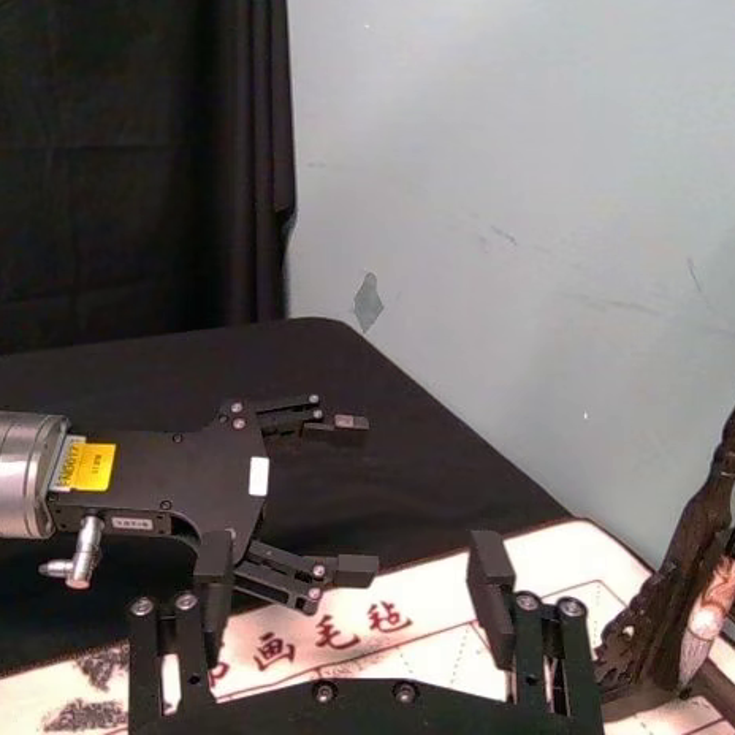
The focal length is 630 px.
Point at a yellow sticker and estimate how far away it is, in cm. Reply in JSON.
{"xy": [92, 464], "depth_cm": 29.1}
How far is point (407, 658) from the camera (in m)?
0.362
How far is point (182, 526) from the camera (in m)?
0.293
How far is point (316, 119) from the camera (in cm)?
83.5
